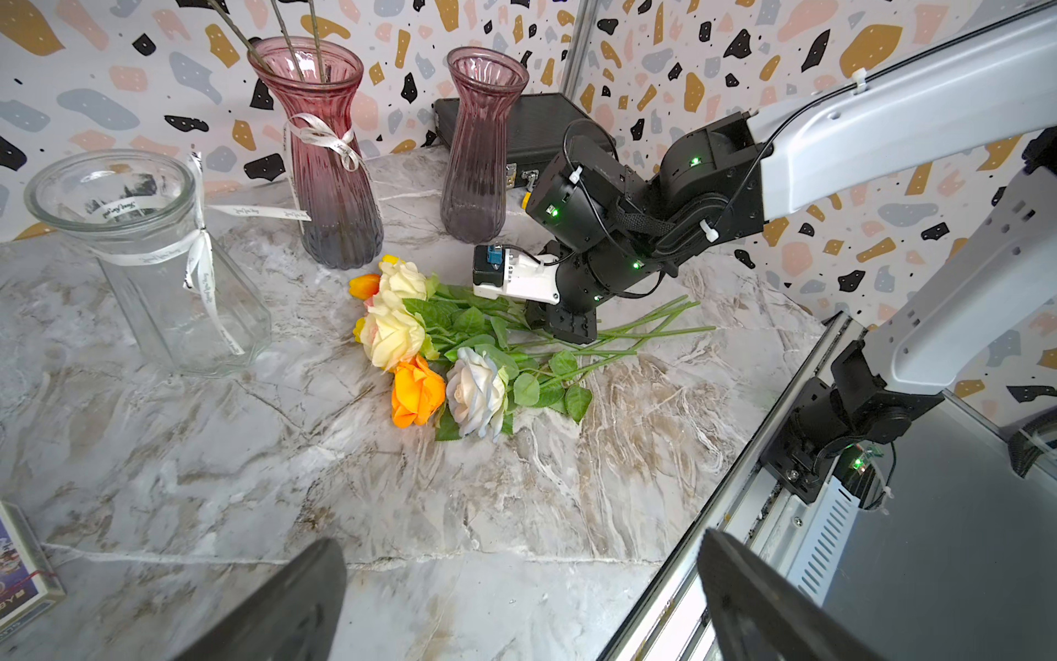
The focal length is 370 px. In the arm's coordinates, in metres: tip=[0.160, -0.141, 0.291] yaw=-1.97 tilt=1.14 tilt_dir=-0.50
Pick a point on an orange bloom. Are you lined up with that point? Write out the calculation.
Orange bloom: pixel (416, 384)
Going straight down, the gripper lands at: (451, 622)
Gap right in the picture ≈ -0.060 m
Gap up in the picture ≈ 0.184 m
Picture right, in the arm's axes = (cos(yaw), sin(yaw)) = (cos(-1.97), sin(-1.97)) = (-0.389, -0.921)
Picture up, in the arm's axes = (-sin(yaw), cos(yaw)) = (0.921, -0.389)
Move = gap right · picture right + gap up · picture up = -0.060 · (-0.389, -0.921) + 0.184 · (0.921, -0.389) = (0.193, -0.016) m
Target = tip + move = (0.160, -0.141) + (0.193, -0.016) = (0.353, -0.157) m
Distance to move = √(0.193² + (-0.016)²) = 0.194 m
Lined up (within 0.02 m)? 0.194 ≥ 0.02, so no
